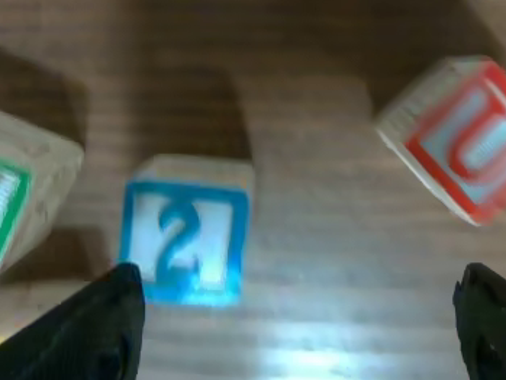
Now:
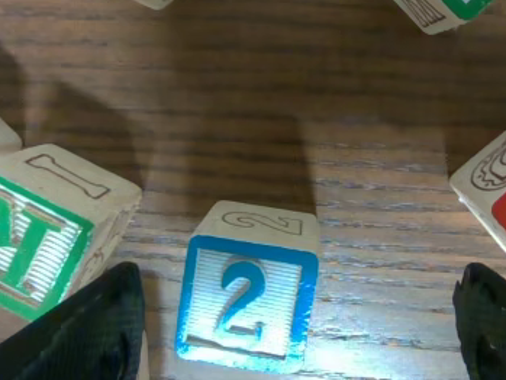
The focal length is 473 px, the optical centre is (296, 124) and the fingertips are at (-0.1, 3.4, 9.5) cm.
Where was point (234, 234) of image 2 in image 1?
[168, 177]
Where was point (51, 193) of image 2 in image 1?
out of view
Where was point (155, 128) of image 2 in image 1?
[92, 88]
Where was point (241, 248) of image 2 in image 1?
[176, 191]
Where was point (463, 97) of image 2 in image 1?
[382, 47]
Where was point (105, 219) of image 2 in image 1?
[44, 172]
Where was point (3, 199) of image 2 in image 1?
out of view
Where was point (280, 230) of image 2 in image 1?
[213, 173]
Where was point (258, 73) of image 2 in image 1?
[189, 30]
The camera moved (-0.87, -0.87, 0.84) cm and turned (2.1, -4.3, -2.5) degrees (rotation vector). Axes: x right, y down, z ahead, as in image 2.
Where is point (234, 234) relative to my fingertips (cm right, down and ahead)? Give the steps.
Match in image 1: (168, 177)
Lens distortion: small
Without the rotation = (168, 177) rotated by (-2.1, 4.3, 2.5) degrees = (202, 189)
Shift in y = 189 − 234 = -45 px
Pixels from centre = 189 − 124 = 65 px
Depth = (focal length × move down − pixels from centre × move ahead) ÷ shift = (473 × (-0.87) − 65 × 0.84) ÷ (-45) = (-411.51 − 54.6) ÷ (-45) = -466.11 ÷ (-45) = 10.4 cm
Right of the camera = (x − centre x) × depth ÷ focal length = (234 − 296) × 10.4 ÷ 473 = -1.4 cm
Down from the camera = (y − centre y) × depth ÷ focal length = (234 − 124) × 10.4 ÷ 473 = 2.4 cm
Offset = (right, down, depth) − fingertips = (-1.4, 2.4, 10.4) − (-0.1, 3.4, 9.5) = (-1.3, -1.0, 0.9) cm
Between the fingers? maybe
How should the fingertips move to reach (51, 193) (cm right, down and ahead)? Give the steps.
Match in image 1: out of view, so can't triangulate
Estimated depth ≈ 10.6 cm
Right of the camera = (x − centre x) × depth ÷ focal length = (51 − 296) × 10.6 ÷ 473 = -5.5 cm
Down from the camera = (y − centre y) × depth ÷ focal length = (193 − 124) × 10.6 ÷ 473 = 1.5 cm
Offset = (right, down, depth) − fingertips = (-5.5, 1.5, 10.6) − (-0.1, 3.4, 9.5) = (-5.4, -1.9, 1.1) cm
Between the fingers? no
